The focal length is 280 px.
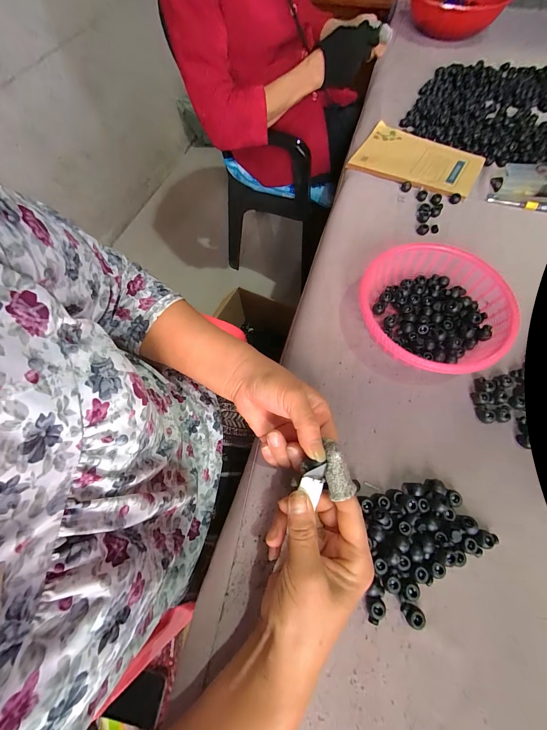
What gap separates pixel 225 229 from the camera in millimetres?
1163

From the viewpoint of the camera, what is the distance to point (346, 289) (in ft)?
1.288

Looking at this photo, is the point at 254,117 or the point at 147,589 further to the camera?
the point at 254,117

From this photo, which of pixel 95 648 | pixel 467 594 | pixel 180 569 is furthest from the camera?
pixel 180 569

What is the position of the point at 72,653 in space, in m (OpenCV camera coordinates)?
(-0.110, 0.158, 0.154)

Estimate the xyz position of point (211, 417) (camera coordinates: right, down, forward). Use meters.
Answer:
(-0.085, 0.073, 0.389)

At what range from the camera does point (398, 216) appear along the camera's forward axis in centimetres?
44.6

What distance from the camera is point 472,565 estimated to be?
26.7 centimetres

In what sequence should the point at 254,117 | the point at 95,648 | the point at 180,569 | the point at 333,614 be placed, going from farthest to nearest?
the point at 254,117, the point at 180,569, the point at 333,614, the point at 95,648

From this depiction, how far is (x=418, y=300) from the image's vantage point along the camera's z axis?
0.364 metres

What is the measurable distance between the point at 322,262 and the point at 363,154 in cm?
27.6

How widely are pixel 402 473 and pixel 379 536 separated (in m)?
0.068

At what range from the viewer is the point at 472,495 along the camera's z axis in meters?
0.286

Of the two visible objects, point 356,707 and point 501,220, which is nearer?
point 356,707

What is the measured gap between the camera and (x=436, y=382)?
0.335 meters

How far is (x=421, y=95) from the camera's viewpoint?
0.626m

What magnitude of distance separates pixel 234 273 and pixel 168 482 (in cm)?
97.3

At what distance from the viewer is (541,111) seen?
595mm

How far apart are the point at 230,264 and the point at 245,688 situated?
110.1 cm

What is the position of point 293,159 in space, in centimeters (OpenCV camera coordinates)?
(4.6, -47.5, 65.0)

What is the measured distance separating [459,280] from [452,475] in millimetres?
244

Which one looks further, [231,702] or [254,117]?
[254,117]

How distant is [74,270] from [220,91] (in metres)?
0.537
